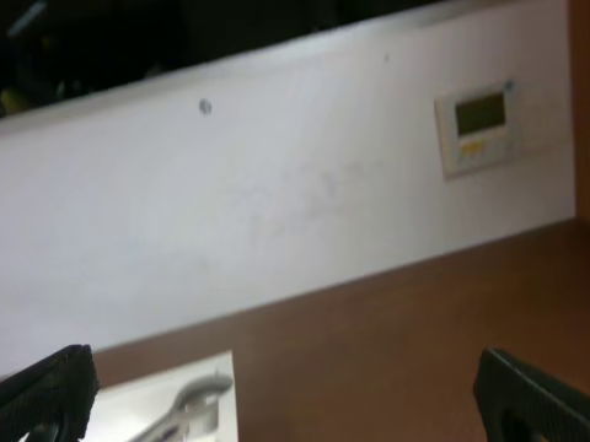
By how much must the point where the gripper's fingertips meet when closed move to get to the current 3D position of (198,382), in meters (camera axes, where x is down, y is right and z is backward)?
(0.140, -0.101, -0.332)

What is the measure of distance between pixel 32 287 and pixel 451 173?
68.8 centimetres

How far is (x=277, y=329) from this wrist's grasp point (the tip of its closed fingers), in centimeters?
49.9

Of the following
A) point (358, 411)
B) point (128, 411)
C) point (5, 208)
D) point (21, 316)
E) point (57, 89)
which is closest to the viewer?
point (358, 411)

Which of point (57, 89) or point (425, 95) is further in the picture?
point (425, 95)

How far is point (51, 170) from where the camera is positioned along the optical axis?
0.566 meters

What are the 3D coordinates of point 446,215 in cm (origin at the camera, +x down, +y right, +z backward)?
(-0.9, 24.4, -65.1)

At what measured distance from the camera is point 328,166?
23.78 inches

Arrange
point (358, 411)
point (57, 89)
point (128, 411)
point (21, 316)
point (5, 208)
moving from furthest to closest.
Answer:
1. point (21, 316)
2. point (5, 208)
3. point (57, 89)
4. point (128, 411)
5. point (358, 411)

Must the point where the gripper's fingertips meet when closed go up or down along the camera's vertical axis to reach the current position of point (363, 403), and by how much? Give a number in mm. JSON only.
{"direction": "down", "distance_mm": 154}

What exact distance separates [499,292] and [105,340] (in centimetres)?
61.5

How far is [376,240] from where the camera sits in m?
0.649

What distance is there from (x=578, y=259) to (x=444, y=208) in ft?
0.629

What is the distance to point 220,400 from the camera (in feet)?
1.325

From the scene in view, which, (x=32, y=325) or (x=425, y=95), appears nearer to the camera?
(x=425, y=95)

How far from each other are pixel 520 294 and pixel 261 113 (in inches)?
16.74

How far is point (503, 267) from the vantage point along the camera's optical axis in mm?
595

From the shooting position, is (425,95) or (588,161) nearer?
(425,95)

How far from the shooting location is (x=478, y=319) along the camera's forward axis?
19.58 inches

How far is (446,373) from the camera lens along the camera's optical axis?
425mm

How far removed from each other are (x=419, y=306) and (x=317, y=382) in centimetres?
18.4

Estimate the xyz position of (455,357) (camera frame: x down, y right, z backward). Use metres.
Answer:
(0.151, 0.177, -0.445)

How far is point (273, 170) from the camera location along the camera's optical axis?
0.596 m

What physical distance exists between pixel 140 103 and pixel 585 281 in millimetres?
635

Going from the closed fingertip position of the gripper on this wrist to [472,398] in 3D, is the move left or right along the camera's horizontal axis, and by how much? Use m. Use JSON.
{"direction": "right", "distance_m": 0.175}

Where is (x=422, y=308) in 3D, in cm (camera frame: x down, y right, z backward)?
(11.9, 17.2, -54.6)

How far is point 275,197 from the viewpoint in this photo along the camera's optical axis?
609 millimetres
